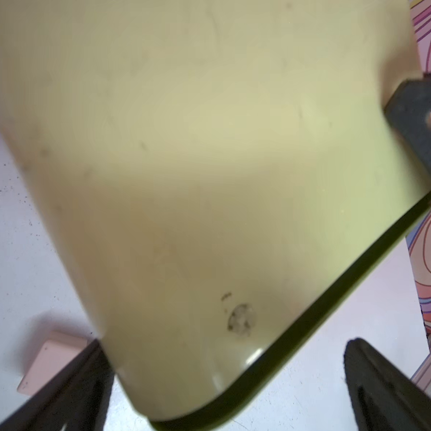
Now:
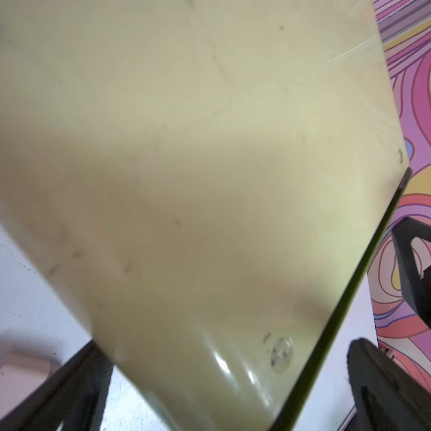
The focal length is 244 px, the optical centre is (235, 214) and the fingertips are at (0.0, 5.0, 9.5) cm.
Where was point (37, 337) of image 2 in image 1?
[75, 318]
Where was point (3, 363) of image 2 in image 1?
[46, 339]
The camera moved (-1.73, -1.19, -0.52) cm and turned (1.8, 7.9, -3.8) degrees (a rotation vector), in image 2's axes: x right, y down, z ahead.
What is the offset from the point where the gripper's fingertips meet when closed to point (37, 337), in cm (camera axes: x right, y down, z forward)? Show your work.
Match in image 1: (75, 318)
Lens distortion: small
With the camera's turn undone = (75, 318) rotated by (-1.8, -7.9, 3.8) degrees = (11, 326)
Shift in x = 11 - 37 = -26 px
Pixels from centre = 11 - 235 = -224 px
Depth = (focal length · move right - pixels from centre · move ahead) / shift = (244 · (-1.73) - (-224) · (-0.52)) / (-26) = (-422.12 - 116.48) / (-26) = -538.6 / (-26) = 20.7 cm
Right of the camera ≈ -16.9 cm
Down from the camera ≈ 9.8 cm
Offset = (right, down, depth) - fingertips = (-16.9, 9.8, 20.7) - (0.0, 5.0, 9.5) = (-16.9, 4.8, 11.2) cm
Between the fingers? no
